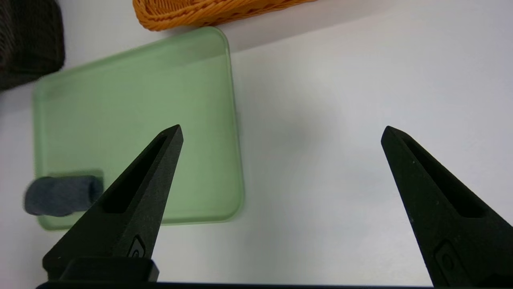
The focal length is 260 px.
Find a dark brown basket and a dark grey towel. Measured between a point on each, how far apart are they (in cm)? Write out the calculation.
Dark brown basket: at (31, 19), depth ≈ 39.9 cm
Dark grey towel: at (63, 196), depth ≈ 37.3 cm
Difference across the image ≈ 27.6 cm
Depth difference = 39.9 - 37.3 = 2.6 cm
Total distance = √(difference across the image² + depth difference²) = √(27.6² + 2.6²) = 27.7 cm
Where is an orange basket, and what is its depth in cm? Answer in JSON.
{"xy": [193, 12], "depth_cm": 28.3}
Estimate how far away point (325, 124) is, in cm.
31.8
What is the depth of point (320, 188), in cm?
31.3
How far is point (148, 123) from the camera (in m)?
0.394
